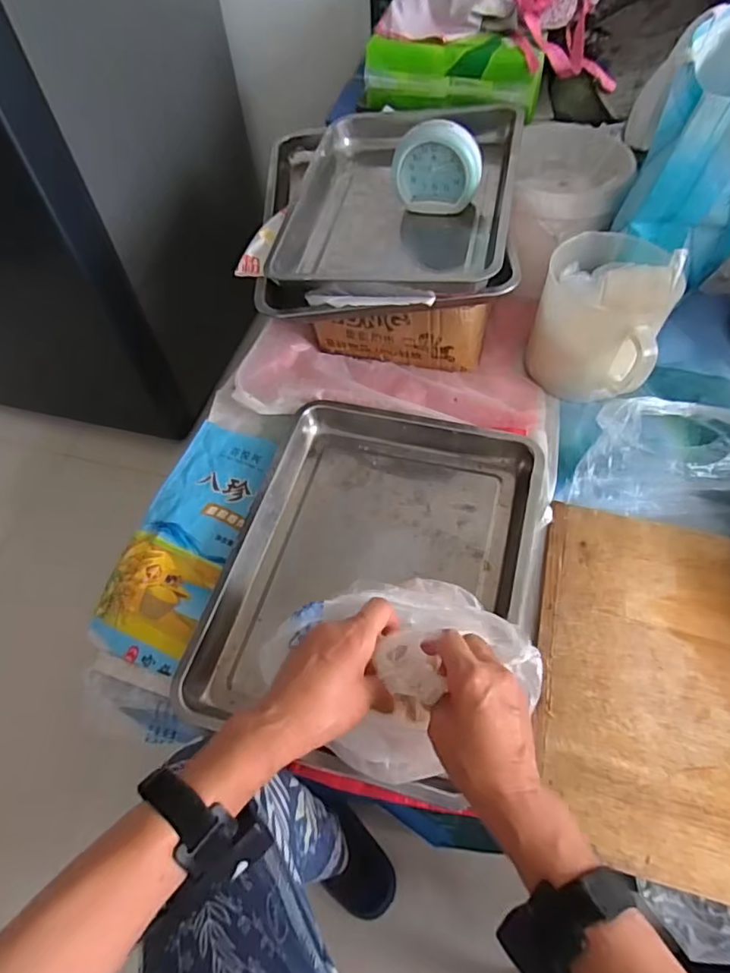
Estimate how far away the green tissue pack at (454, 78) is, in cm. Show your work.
Opposite edges: (363, 66), (541, 80)
Real size ≈ 27.7 cm
Size in pixels = sqrt((541 - 363)^2 + (80 - 66)^2) = 179 px
Focal length ≈ 560 px
Distance from the camera = focal length * real size / size in pixels = 560 * 27.7 / 179 = 86.7 cm
